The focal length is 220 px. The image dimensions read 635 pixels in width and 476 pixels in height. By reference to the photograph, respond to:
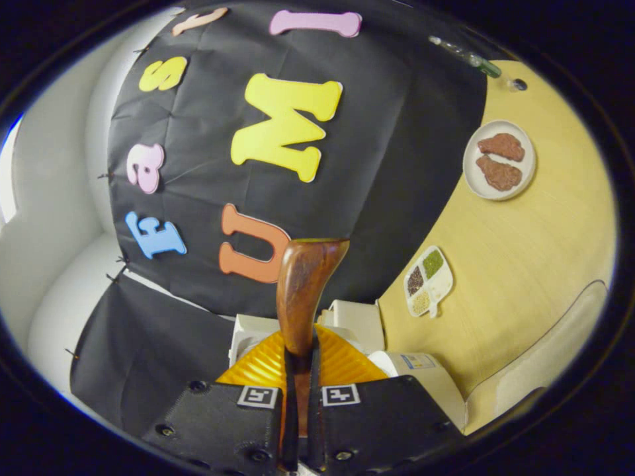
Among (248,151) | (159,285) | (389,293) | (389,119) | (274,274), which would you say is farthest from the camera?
(159,285)

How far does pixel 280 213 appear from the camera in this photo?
669 mm

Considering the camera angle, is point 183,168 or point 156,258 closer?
point 183,168

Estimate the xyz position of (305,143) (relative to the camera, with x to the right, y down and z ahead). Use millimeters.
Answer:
(-28, -310, 561)

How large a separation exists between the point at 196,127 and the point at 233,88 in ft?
0.66

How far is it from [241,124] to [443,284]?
751 millimetres

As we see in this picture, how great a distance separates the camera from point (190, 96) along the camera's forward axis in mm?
476

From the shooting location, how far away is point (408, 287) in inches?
22.38

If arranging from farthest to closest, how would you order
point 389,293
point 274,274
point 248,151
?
point 274,274
point 389,293
point 248,151

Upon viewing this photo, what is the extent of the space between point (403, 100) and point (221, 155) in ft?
1.93

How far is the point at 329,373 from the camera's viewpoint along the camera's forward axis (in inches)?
3.11

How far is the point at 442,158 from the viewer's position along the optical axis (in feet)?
1.66

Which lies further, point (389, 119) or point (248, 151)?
point (248, 151)

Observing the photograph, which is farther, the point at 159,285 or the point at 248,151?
the point at 159,285

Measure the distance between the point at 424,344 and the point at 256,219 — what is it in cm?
64.9

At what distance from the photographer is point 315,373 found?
3.11 inches

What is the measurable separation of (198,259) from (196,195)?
32.2 cm

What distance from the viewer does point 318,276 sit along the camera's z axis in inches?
3.68

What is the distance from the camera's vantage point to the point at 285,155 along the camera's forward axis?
1.909ft

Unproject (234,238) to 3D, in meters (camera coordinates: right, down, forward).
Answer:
(-0.303, 0.003, 0.737)

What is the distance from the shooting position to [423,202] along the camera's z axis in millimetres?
587

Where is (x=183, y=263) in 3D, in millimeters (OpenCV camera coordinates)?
(-608, 131, 824)

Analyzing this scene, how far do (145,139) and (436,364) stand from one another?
3.895 feet
